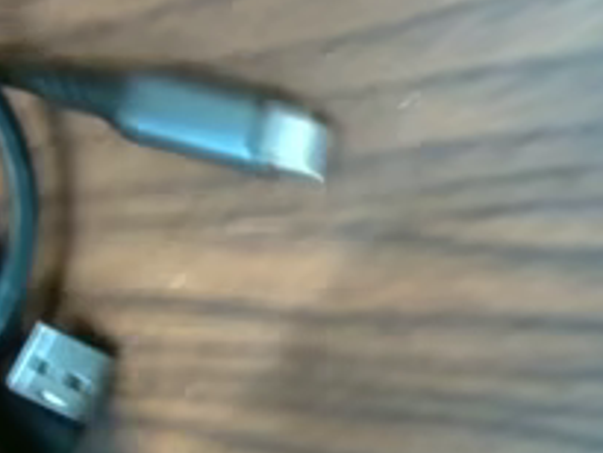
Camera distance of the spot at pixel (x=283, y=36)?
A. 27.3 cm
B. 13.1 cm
B.
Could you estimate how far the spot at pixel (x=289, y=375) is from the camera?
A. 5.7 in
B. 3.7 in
A.
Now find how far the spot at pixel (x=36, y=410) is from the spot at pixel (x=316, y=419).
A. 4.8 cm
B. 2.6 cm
A.
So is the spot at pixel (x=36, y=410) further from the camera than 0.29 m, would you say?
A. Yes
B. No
B.
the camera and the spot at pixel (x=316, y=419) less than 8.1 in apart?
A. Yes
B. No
A.
